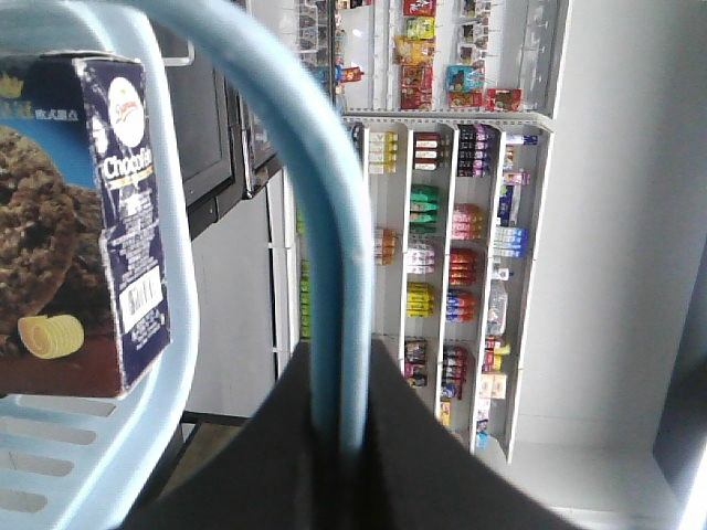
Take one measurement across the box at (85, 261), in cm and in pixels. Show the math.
Physical size ≈ 12.4 cm
Endpoints: (85, 52), (85, 395)
Size in the image = 395 - 52 = 343 px
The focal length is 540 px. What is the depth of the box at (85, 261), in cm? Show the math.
Distance = focal length * physical size / size in the image = 540 * 12.4 / 343 = 19.5 cm
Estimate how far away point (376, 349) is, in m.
0.111
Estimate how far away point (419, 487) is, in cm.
6.7
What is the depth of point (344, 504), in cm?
8.3
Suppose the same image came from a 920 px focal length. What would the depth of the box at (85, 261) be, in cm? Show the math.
Distance = focal length * physical size / size in the image = 920 * 12.4 / 343 = 33.3 cm
